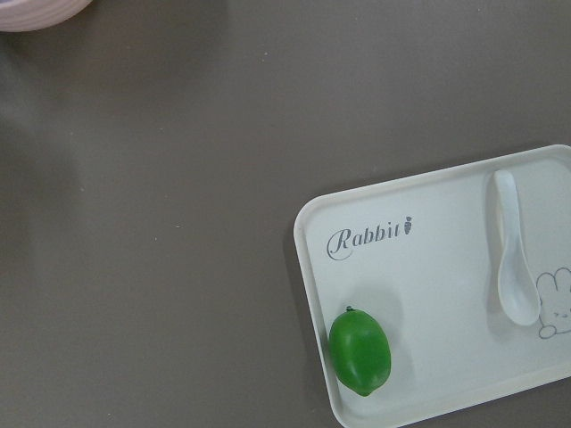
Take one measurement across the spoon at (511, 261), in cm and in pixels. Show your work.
Physical size ≈ 14.8 cm
Edges: (493, 174), (524, 325)
Size in the image = √((524 - 493)² + (325 - 174)²) = 154 px
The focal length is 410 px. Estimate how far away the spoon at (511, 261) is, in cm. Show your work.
Depth = focal length × physical size / size in the image = 410 × 14.8 / 154 = 39.4 cm
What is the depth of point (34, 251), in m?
0.368
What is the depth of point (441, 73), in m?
0.417
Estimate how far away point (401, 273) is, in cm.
39.7
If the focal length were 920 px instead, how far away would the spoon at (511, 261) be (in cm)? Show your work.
Depth = focal length × physical size / size in the image = 920 × 14.8 / 154 = 88.4 cm
